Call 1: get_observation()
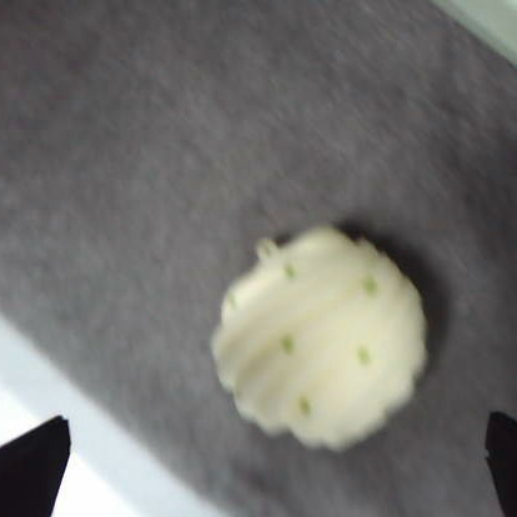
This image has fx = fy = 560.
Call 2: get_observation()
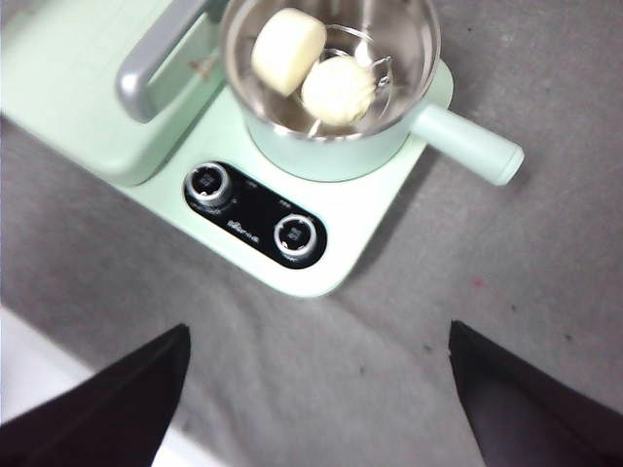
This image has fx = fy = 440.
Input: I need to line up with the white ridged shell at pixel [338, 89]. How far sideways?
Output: right: 1.4 centimeters
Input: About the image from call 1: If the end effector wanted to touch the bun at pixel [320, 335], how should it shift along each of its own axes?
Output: right: 1.0 centimeters; up: 1.1 centimeters; forward: 2.7 centimeters
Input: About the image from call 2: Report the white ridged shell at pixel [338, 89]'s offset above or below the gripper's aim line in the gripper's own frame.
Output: up: 5.3 centimeters
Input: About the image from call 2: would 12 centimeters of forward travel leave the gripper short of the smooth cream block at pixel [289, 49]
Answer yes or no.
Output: yes
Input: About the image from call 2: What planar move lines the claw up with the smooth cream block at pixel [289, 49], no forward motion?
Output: left: 2.2 centimeters; up: 8.0 centimeters
